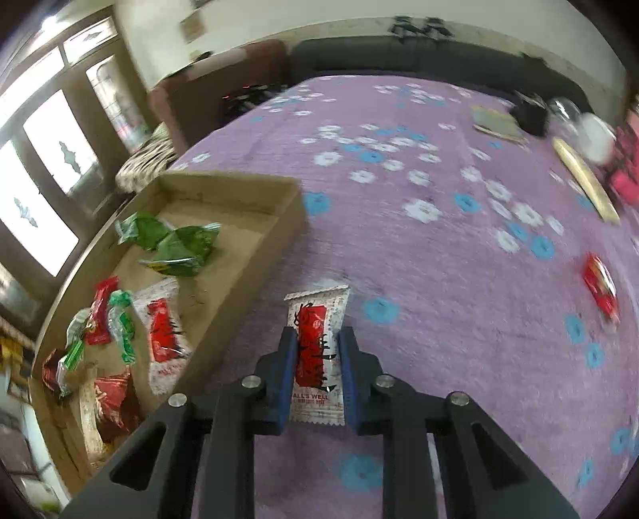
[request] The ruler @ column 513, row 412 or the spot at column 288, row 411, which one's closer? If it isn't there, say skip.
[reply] skip
